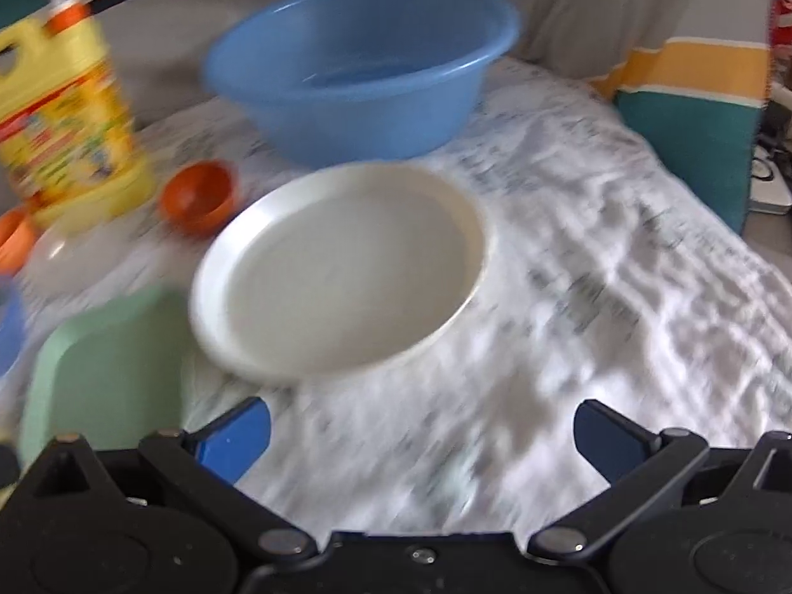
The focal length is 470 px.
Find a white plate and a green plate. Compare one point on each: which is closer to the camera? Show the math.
White plate: pixel (340, 276), depth ≈ 29.7 cm
Green plate: pixel (105, 371), depth ≈ 26.5 cm
Comparison: 26.5 < 29.7
Answer: green plate
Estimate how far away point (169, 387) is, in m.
0.25
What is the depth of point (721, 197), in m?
0.36
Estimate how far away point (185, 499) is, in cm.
6.5
